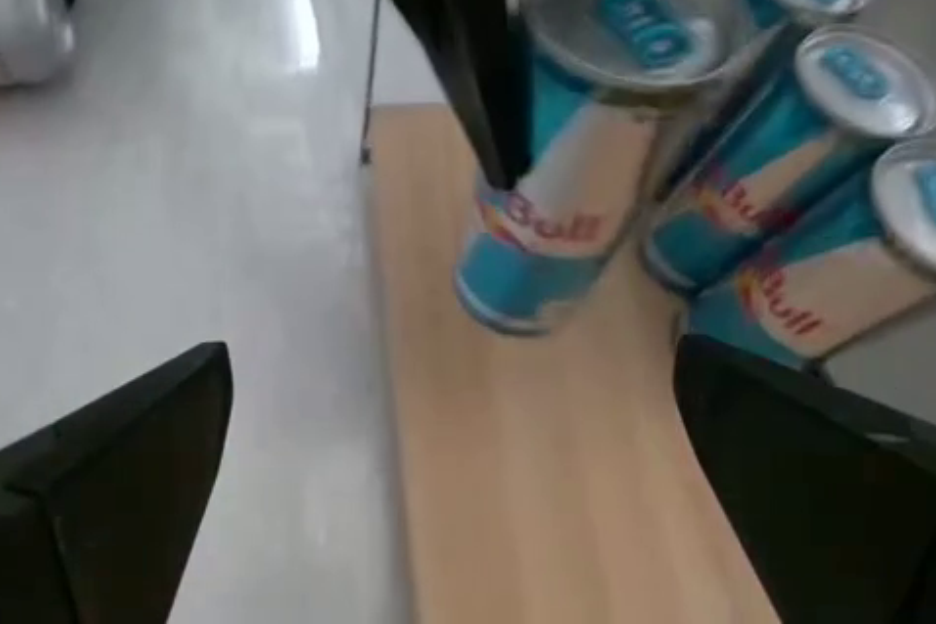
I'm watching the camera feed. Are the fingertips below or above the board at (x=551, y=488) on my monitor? Above.
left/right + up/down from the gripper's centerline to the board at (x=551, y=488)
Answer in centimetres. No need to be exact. 6 cm to the right, then 13 cm down.
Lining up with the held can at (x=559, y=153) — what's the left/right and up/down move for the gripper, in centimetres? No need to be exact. 3 cm to the right, then 3 cm up.
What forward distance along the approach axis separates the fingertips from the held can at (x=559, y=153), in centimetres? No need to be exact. 7 cm.
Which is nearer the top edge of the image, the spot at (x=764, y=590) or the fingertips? The fingertips.
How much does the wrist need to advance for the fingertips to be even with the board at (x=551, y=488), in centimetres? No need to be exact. 13 cm.
